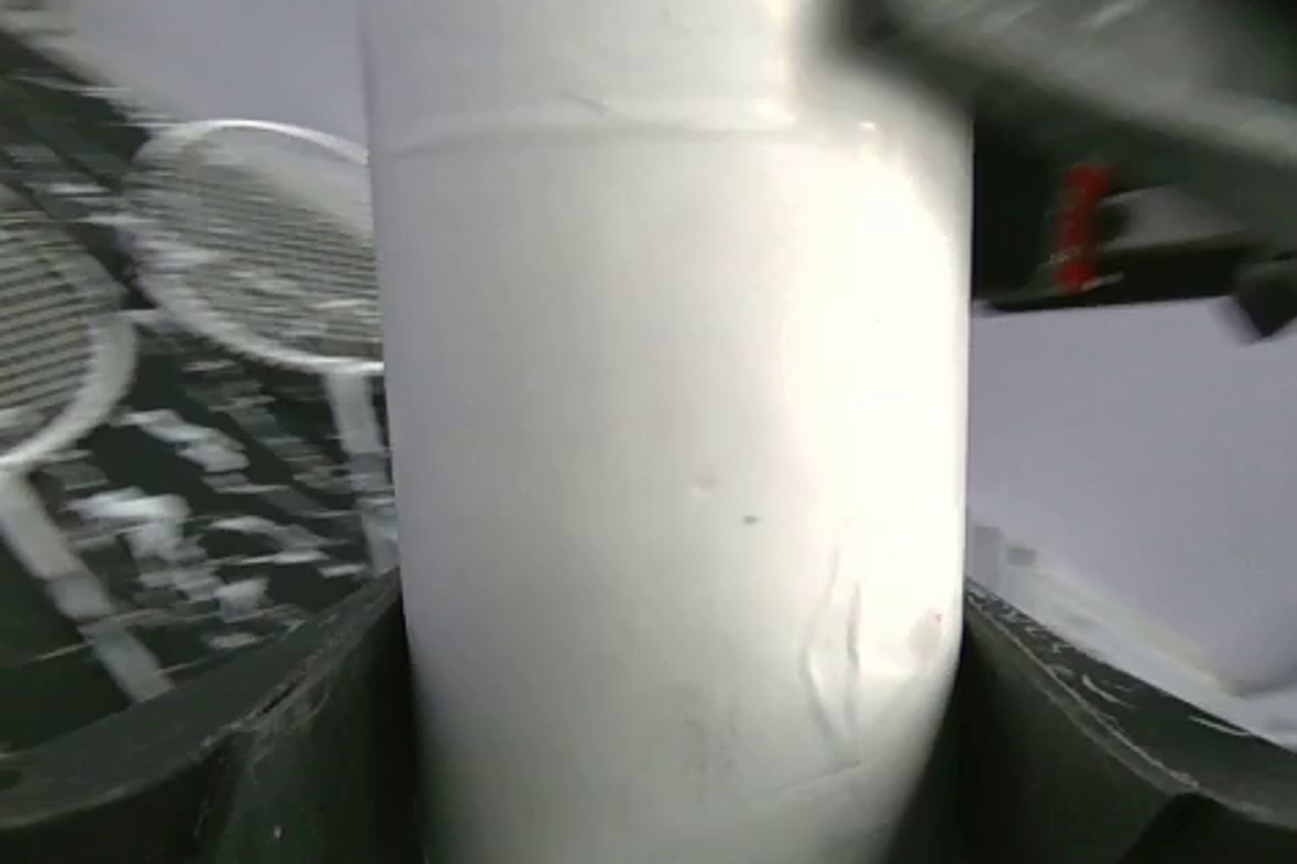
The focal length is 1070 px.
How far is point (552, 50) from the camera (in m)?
0.09
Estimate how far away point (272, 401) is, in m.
0.57
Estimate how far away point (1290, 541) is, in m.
0.71
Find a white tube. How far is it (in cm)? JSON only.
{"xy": [675, 229], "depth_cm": 9.1}
